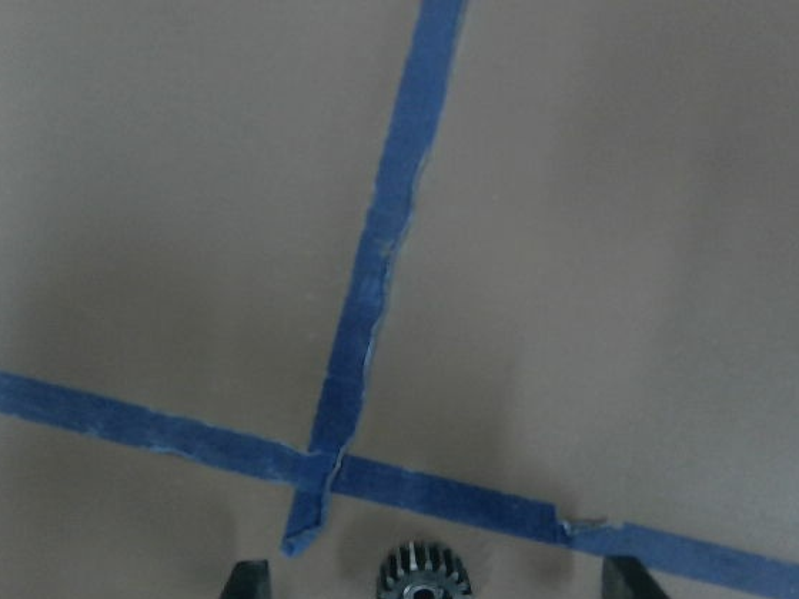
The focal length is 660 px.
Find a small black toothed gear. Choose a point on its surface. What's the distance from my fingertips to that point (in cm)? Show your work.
Where the fingertips would meet: pixel (433, 582), depth ≈ 16.0 cm
Small black toothed gear: pixel (424, 584), depth ≈ 15.2 cm
Ahead = object depth − fingertip depth = 15.2 − 16.0 = -0.8 cm
Right of the fingertips ≈ -0.3 cm
Down from the fingertips ≈ -0.3 cm
Straight-line distance = √(ahead² + right² + down²) = √((-0.8)² + (-0.3)² + (-0.3)²) = 0.9 cm
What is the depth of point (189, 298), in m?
0.147
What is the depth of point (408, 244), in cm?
14.4
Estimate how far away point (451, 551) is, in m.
0.156
